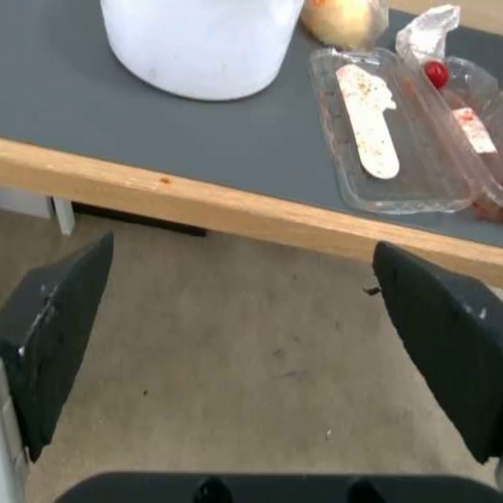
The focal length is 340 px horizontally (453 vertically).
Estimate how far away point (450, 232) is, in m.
0.28
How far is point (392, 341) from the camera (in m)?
1.03
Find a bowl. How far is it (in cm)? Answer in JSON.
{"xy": [202, 42], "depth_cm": 28.3}
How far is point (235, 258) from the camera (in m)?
1.13
